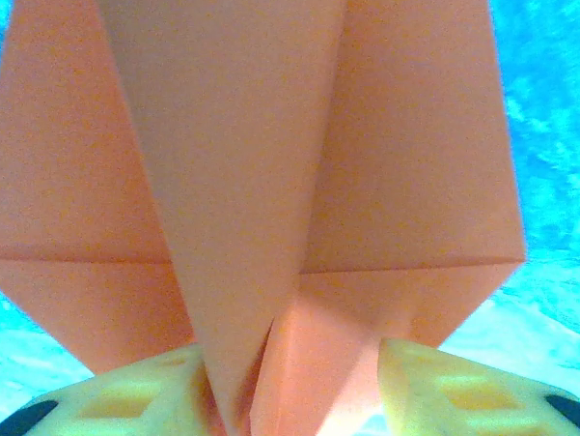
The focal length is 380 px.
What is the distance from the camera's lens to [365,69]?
7.8 cm

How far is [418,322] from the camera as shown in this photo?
0.287 ft

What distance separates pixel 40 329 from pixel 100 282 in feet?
0.184

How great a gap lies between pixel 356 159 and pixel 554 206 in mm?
58

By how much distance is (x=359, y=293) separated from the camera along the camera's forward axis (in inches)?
3.26

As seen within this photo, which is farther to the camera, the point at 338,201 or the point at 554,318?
the point at 554,318

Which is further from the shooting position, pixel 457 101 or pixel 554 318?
pixel 554 318

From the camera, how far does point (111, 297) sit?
0.271 feet

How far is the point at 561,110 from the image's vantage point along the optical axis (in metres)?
0.089

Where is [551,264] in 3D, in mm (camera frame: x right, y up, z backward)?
(71, -13, -102)

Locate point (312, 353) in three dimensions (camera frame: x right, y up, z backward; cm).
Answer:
(0.5, -3.2, -9.0)

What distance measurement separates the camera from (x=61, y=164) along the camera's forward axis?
7.9cm

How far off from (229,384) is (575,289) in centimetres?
9.7

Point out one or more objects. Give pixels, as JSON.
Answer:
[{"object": "plane", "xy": [268, 179]}]

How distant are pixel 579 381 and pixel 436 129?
0.095m

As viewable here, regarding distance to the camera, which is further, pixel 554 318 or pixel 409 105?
pixel 554 318

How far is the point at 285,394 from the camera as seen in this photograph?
96mm

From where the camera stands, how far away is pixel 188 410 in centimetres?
7.0
